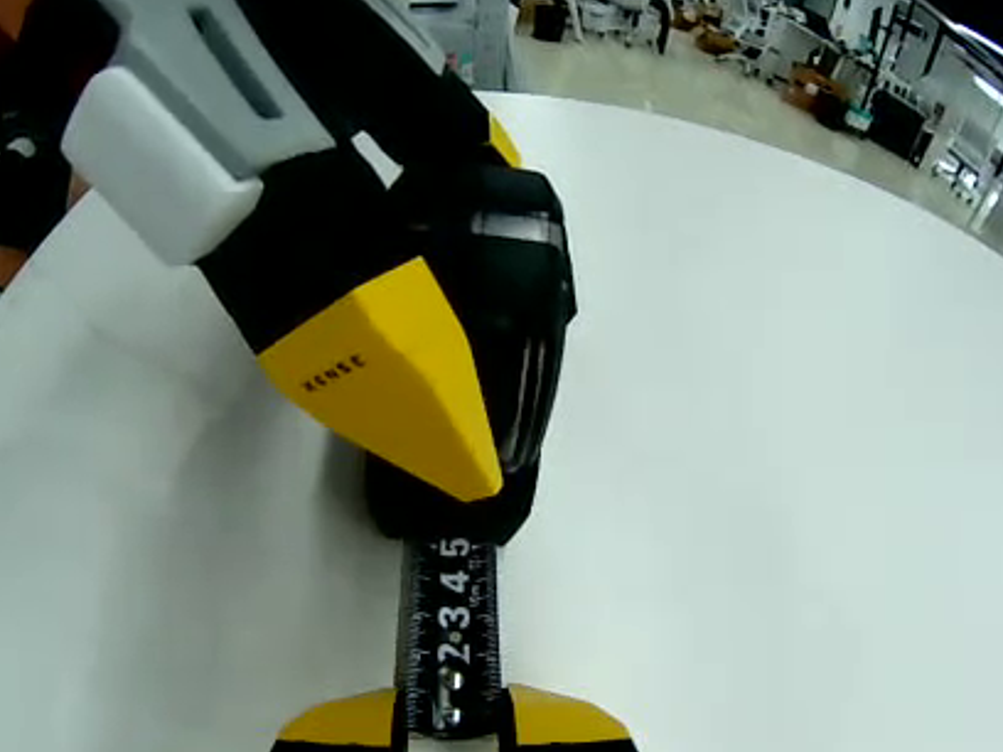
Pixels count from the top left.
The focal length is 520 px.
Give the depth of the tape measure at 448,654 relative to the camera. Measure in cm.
11.5
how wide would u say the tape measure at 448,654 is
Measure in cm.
2.3
